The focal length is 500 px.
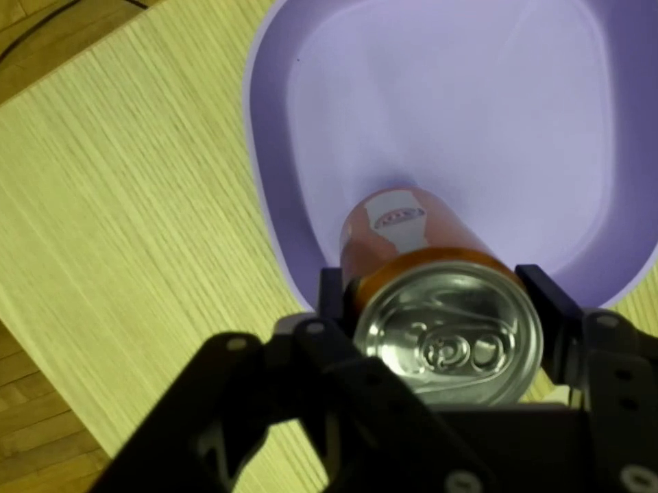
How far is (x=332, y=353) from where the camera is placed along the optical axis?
11.1 centimetres

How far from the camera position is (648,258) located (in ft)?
0.77

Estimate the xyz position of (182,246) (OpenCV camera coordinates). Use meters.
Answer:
(-0.079, 0.000, 0.272)

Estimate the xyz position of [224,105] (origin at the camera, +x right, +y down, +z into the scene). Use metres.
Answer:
(-0.051, -0.070, 0.249)

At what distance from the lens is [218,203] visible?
26.4 cm

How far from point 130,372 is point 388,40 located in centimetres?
23.1

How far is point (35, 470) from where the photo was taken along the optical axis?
4.132 ft

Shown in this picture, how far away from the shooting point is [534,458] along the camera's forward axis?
0.08 meters

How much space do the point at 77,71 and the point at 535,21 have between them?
8.59 inches

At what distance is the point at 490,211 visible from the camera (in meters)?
0.25

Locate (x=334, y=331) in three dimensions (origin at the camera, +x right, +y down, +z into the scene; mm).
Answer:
(1, 21, 122)

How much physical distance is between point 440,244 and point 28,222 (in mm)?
234

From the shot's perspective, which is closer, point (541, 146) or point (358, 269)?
point (358, 269)

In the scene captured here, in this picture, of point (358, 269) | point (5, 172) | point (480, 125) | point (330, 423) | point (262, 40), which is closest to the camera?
point (330, 423)

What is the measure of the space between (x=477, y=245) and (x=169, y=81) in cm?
17.8

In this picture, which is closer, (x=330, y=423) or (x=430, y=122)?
(x=330, y=423)

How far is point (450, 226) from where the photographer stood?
158 mm

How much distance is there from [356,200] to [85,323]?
0.556 ft

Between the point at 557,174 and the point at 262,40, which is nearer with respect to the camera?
the point at 262,40

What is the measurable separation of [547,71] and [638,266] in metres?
0.10

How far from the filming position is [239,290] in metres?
0.28

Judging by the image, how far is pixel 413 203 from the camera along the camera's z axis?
18.3 cm

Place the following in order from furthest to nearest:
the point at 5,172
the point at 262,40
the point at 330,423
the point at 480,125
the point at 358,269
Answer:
the point at 5,172 > the point at 480,125 > the point at 262,40 > the point at 358,269 > the point at 330,423
